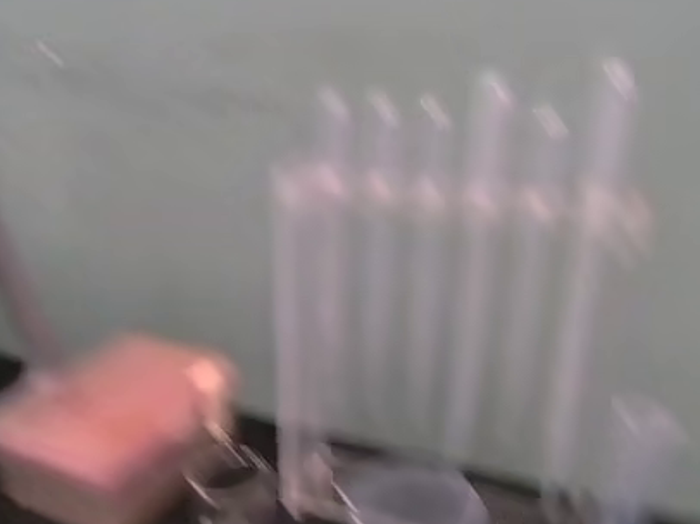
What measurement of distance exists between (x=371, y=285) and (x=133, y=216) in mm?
308

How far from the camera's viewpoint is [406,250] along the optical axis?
1.979 ft

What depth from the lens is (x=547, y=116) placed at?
0.568m

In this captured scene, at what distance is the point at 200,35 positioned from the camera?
668 mm

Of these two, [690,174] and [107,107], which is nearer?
[690,174]

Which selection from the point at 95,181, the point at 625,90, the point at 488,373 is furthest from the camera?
the point at 95,181

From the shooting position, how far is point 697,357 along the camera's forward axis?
0.585 meters

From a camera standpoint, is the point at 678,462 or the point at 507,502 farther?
the point at 678,462

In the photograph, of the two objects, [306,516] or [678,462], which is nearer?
[306,516]

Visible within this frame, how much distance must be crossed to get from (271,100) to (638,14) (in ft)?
1.070

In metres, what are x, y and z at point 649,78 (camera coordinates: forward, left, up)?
(0.532, -0.232, 0.142)

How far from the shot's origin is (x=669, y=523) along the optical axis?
0.360 m

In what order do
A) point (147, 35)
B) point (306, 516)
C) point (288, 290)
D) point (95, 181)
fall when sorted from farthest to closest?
point (95, 181) > point (147, 35) > point (306, 516) > point (288, 290)

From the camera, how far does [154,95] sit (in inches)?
27.93

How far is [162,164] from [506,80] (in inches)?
14.48

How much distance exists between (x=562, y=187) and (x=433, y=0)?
0.618ft

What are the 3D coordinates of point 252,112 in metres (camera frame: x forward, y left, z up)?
(0.673, 0.094, 0.143)

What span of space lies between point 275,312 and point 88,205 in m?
0.254

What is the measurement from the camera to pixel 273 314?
743 mm

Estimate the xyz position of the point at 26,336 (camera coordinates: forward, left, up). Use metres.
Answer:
(0.435, 0.207, -0.048)

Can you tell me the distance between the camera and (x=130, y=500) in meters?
0.346

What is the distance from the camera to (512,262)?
1.834ft

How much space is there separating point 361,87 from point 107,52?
0.279 meters
